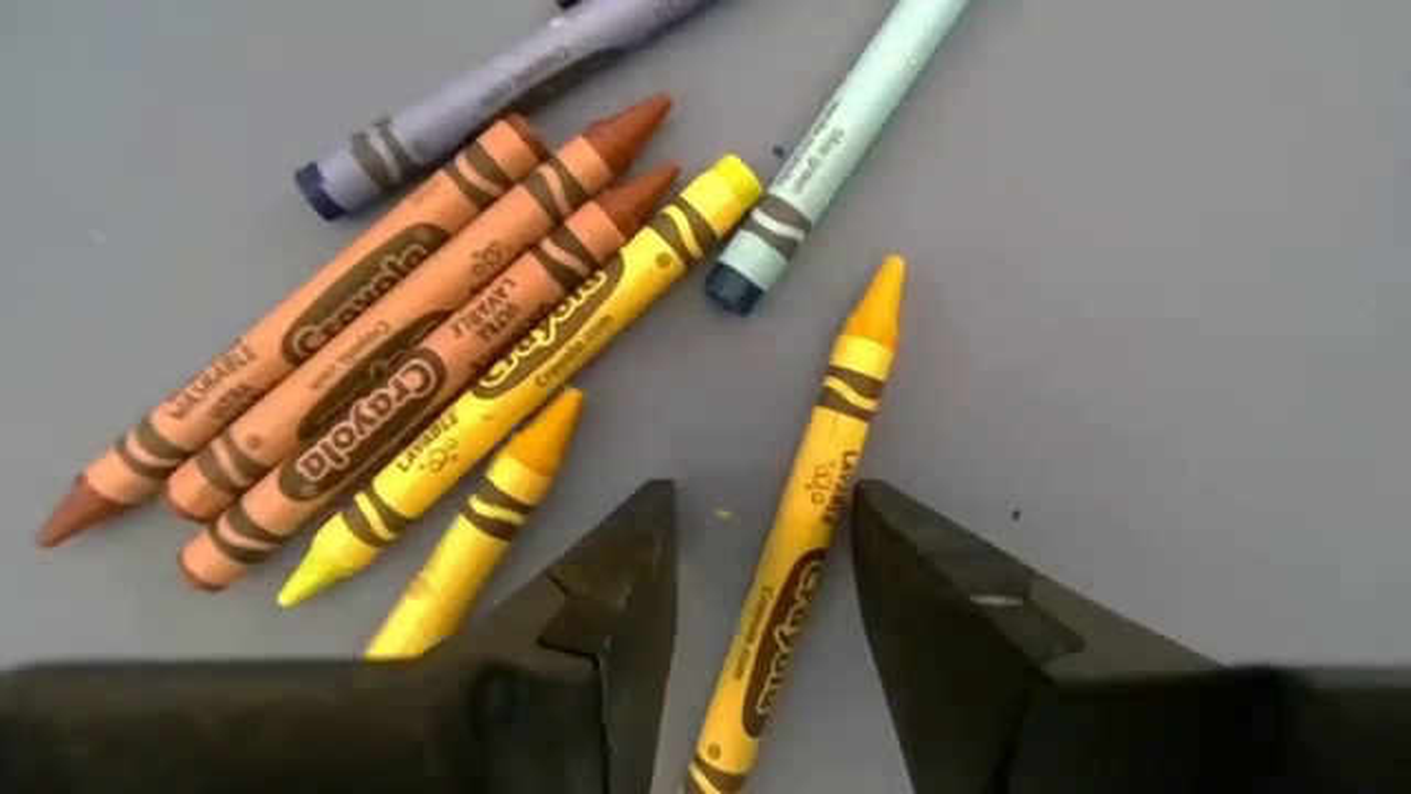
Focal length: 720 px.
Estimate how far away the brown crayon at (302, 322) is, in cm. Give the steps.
Physical size ≈ 9.1 cm
Opposite edges: (44, 545), (530, 128)
Size in pixels = √((530 - 44)² + (545 - 128)²) = 640 px
Distance = focal length × physical size / size in pixels = 720 × 9.1 / 640 = 10.2 cm
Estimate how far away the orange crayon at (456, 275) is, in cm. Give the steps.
Physical size ≈ 9.1 cm
Opposite edges: (177, 510), (669, 98)
Size in pixels = √((669 - 177)² + (510 - 98)²) = 642 px
Distance = focal length × physical size / size in pixels = 720 × 9.1 / 642 = 10.2 cm
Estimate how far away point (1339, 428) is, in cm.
11.0
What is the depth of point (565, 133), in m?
0.106
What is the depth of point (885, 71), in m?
0.102
